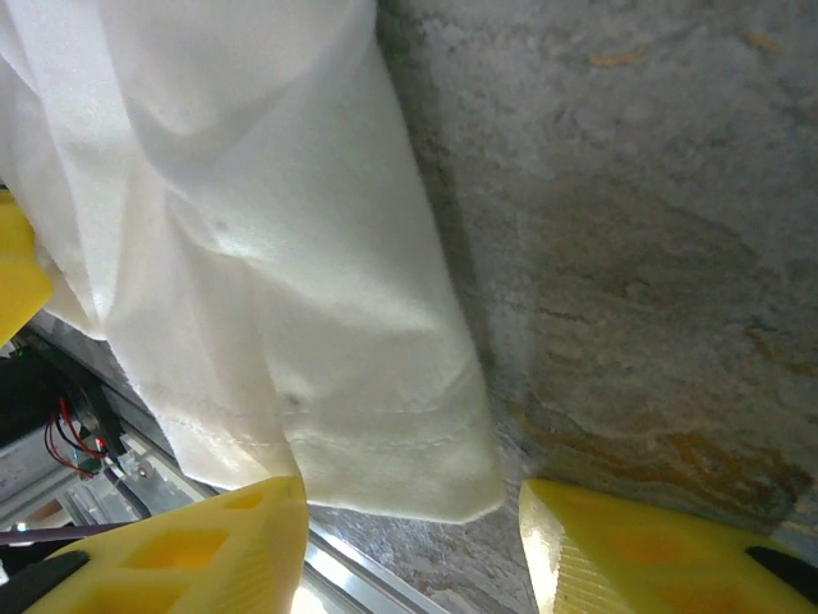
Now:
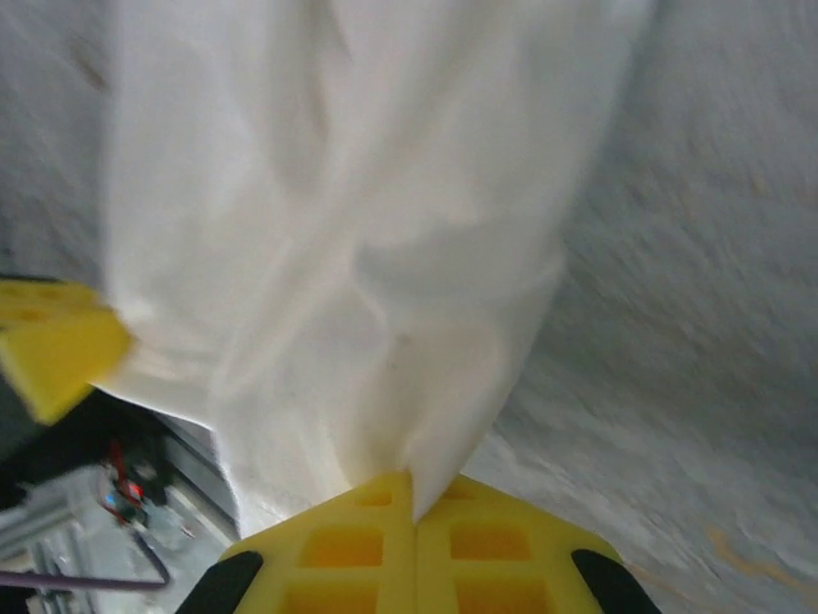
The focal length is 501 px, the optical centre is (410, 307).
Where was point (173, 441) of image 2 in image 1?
[107, 390]
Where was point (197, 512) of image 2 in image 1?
[148, 455]
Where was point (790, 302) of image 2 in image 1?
[500, 75]
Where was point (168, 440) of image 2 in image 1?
[104, 390]
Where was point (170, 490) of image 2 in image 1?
[125, 439]
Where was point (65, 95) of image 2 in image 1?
out of view
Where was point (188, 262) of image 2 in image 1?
out of view
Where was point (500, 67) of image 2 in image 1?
out of view
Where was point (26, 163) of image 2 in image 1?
out of view
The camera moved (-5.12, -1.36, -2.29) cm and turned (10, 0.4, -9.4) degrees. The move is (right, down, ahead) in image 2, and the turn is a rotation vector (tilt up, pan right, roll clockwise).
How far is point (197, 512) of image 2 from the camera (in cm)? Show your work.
Same point in image 1: (148, 455)
Lens distortion: small
Without the rotation = (148, 455) rotated by (-10, -0.4, 9.4) degrees = (97, 507)
Disparity in x = 97 - 197 = -100 px
Pixels from centre = 97 - 410 = -313 px
Depth = (focal length × move right - pixels from centre × move ahead) / disparity = (501 × (-5.12) - (-313) × (-2.29)) / (-100) = (-2565.12 - 716.77) / (-100) = -3281.89 / (-100) = 32.8 cm
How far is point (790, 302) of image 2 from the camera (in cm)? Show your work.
Same point in image 1: (500, 75)
Lens distortion: small
Without the rotation = (500, 75) rotated by (-10, -0.4, 9.4) degrees = (519, 190)
Disparity in x = 519 - 790 = -271 px
Pixels from centre = 519 - 410 = 109 px
Depth = (focal length × move right - pixels from centre × move ahead) / disparity = (501 × (-5.12) - 109 × (-2.29)) / (-271) = (-2565.12 - (-249.61)) / (-271) = -2315.51 / (-271) = 8.5 cm
